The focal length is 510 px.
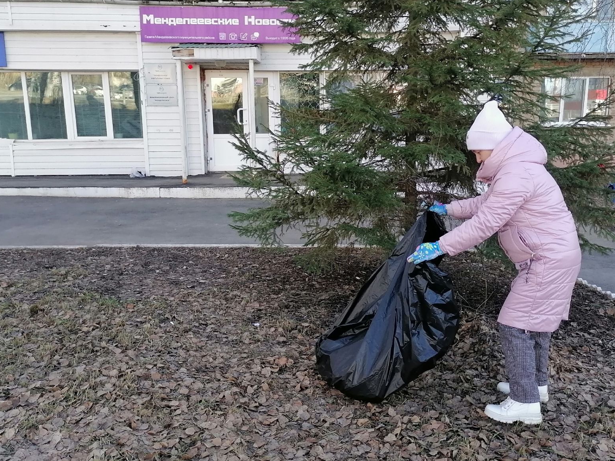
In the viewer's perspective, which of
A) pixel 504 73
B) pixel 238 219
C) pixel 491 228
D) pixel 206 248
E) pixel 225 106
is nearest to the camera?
pixel 491 228

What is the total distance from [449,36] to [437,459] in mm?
4060

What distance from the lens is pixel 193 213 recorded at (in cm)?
906

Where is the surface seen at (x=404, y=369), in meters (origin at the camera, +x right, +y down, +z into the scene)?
(0.53, 0.75, 2.75)

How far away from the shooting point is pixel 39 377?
332 cm

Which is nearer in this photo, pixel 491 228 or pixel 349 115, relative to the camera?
pixel 491 228

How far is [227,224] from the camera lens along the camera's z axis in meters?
8.14

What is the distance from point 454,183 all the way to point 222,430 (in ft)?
8.83

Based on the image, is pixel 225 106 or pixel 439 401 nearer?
pixel 439 401

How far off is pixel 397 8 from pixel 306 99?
1120 mm

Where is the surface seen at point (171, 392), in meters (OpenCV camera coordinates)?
(-0.82, 0.97, 3.15)

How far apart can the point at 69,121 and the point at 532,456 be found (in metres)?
12.7

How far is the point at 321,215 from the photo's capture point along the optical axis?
420cm

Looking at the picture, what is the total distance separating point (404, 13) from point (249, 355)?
2991mm

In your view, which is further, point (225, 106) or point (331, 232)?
point (225, 106)

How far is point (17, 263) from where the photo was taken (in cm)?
586

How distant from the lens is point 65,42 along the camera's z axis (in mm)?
11842

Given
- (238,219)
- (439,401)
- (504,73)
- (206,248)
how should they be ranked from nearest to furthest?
1. (439,401)
2. (504,73)
3. (238,219)
4. (206,248)

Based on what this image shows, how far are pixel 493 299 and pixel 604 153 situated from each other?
1581 mm

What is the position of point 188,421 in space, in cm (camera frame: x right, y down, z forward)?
(-65, 105, 287)

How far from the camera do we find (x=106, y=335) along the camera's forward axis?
3882 mm

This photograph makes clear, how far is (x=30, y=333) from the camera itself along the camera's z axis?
391 cm

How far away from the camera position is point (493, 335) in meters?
3.77
